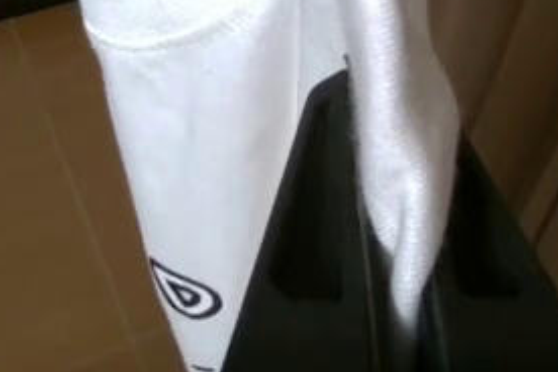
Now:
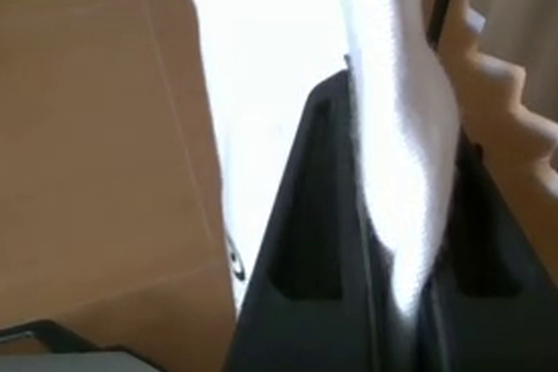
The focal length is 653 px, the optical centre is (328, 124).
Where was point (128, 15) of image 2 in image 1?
[18, 98]
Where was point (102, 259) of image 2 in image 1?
[9, 354]
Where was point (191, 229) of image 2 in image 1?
[101, 309]
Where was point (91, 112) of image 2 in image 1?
out of view
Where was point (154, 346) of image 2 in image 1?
out of view
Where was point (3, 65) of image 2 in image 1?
out of view
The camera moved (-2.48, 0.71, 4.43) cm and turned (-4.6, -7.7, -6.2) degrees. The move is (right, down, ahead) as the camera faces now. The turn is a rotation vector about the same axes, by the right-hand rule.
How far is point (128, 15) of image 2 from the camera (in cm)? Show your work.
In image 1: (18, 98)
Lens distortion: small
With the camera's turn undone = (18, 98) rotated by (4.6, 7.7, 6.2) degrees = (125, 21)
Shift in y = 21 - 15 = 6 px, too small to triangulate
Estimated depth ≈ 158.3 cm
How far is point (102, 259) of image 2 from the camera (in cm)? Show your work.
In image 1: (9, 354)
Lens distortion: small
With the camera's turn undone = (9, 354) rotated by (4.6, 7.7, 6.2) degrees = (99, 258)
Shift in x = 99 - 102 = -3 px, too small to triangulate
Estimated depth ≈ 120.4 cm
